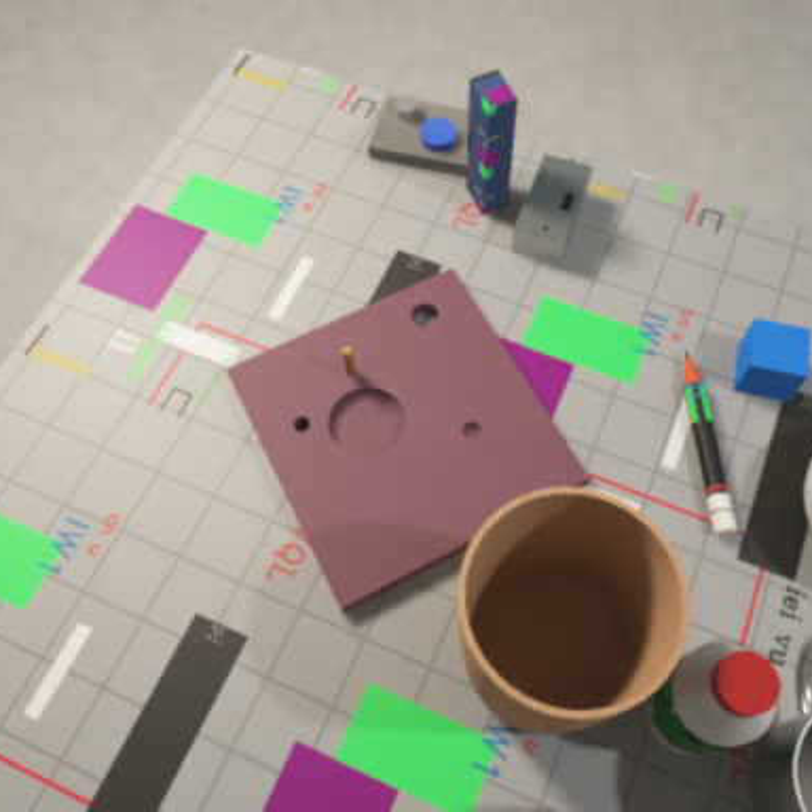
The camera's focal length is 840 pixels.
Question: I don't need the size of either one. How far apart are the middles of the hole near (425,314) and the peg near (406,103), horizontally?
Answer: 0.20 meters

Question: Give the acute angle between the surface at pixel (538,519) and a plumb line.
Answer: 1 deg

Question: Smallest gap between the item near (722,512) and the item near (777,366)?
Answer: 0.02 meters

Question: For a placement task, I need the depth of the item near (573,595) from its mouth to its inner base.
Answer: 0.13 meters

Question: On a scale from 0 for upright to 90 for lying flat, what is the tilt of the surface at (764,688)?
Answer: 90 deg

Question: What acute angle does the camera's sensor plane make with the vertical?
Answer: 64 deg

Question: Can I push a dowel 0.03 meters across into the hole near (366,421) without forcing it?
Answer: Yep

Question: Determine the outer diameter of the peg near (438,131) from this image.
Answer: 0.03 meters

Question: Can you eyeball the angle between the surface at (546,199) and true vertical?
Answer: 90 deg

